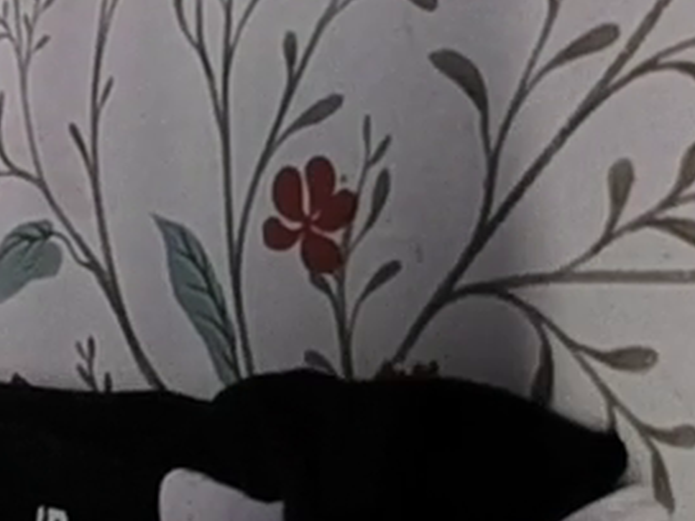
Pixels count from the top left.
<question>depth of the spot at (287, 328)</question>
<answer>Approximately 11.7 centimetres</answer>
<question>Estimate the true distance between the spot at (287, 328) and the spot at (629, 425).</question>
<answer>Approximately 4.8 centimetres</answer>
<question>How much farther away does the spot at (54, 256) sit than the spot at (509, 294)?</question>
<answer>Approximately 4.3 centimetres</answer>
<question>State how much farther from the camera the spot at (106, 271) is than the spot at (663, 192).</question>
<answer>Approximately 4.4 centimetres</answer>
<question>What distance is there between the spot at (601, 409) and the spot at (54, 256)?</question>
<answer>Approximately 9.4 centimetres</answer>
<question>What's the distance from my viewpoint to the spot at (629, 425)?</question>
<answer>Approximately 9.2 centimetres</answer>
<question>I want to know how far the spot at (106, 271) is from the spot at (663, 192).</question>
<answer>Approximately 8.7 centimetres</answer>
